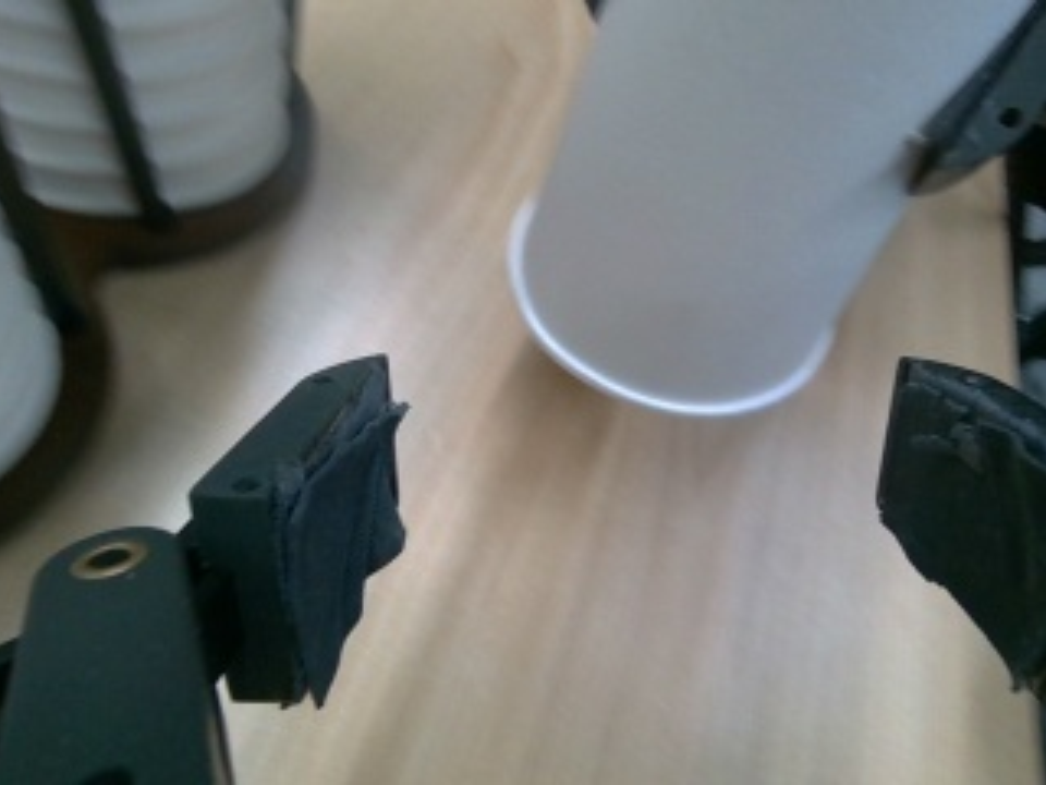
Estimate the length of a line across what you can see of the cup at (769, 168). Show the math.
Actual span ~ 6.6 cm
Edges: (586, 59), (887, 238)
Apparent span = sqrt((887 - 586)**2 + (238 - 59)**2) = 350 px
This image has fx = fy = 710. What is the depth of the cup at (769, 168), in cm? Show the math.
Distance from the camera = focal length * actual span / apparent span = 710 * 6.6 / 350 = 13.4 cm
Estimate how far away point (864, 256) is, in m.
0.137
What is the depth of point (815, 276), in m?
0.136
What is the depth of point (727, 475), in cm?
22.7
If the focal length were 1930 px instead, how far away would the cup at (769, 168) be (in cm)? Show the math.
Distance from the camera = focal length * actual span / apparent span = 1930 * 6.6 / 350 = 36.4 cm
